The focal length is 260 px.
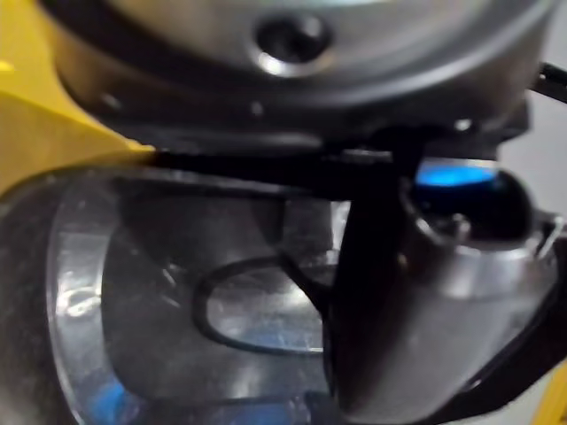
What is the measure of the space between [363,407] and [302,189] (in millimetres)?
66

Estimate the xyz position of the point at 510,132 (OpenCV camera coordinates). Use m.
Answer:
(0.046, -0.020, 0.057)

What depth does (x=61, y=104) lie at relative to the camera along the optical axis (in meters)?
0.123

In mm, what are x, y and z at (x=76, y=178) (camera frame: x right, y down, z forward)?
(-70, -15, 85)

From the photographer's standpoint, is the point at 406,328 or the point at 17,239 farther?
the point at 17,239

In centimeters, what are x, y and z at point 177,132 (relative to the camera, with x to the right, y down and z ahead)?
(-2.5, -2.0, 5.7)

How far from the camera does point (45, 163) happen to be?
0.120 meters

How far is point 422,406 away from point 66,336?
0.161 m

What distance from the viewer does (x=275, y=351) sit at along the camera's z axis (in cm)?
16.9

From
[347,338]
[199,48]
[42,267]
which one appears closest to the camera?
[199,48]

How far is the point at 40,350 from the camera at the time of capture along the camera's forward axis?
124 mm

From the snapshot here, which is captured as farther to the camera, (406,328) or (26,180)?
(26,180)

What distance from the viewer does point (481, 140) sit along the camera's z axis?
55 millimetres

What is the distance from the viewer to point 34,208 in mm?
88

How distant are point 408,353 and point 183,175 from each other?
0.073m

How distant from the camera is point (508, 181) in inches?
2.21

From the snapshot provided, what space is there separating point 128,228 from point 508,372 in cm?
21.3

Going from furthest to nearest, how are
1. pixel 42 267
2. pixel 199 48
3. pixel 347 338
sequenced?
pixel 42 267 → pixel 347 338 → pixel 199 48

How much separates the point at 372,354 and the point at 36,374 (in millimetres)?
162

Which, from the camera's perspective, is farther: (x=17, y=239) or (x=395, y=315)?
(x=17, y=239)

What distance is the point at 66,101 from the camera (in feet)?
0.404

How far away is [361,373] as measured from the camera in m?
0.071

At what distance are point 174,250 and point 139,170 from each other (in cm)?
7.6
